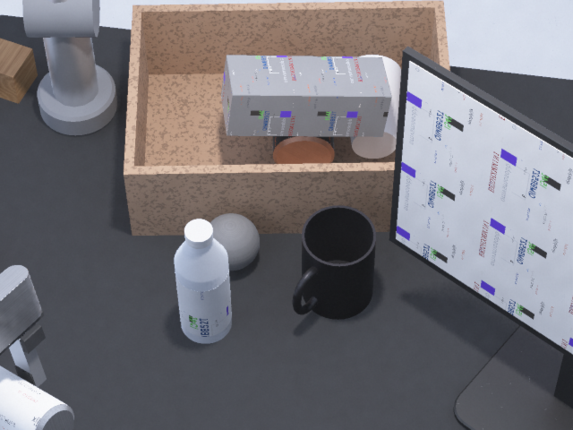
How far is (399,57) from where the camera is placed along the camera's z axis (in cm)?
213.6

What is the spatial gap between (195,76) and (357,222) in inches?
14.26

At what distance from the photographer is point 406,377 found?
1.895m

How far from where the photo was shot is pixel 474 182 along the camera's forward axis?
1.677m

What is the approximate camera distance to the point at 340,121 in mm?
1964

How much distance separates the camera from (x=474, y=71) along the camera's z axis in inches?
85.01

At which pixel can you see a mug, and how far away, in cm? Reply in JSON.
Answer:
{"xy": [337, 245], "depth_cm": 196.1}

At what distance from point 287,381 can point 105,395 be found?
0.670 feet

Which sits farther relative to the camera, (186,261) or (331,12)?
(331,12)

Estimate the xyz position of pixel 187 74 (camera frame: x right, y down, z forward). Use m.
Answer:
(-0.126, -0.178, 2.156)

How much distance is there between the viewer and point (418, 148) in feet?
5.588

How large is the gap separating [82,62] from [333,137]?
1.029ft

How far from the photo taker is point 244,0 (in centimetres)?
327.7

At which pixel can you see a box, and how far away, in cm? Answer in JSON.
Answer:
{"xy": [304, 96], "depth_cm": 192.8}

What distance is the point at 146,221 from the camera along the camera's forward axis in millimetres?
1990

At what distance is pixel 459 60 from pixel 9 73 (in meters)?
1.281

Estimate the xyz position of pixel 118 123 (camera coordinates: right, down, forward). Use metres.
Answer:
(-0.210, -0.115, 2.114)

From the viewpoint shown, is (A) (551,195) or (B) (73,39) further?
(B) (73,39)
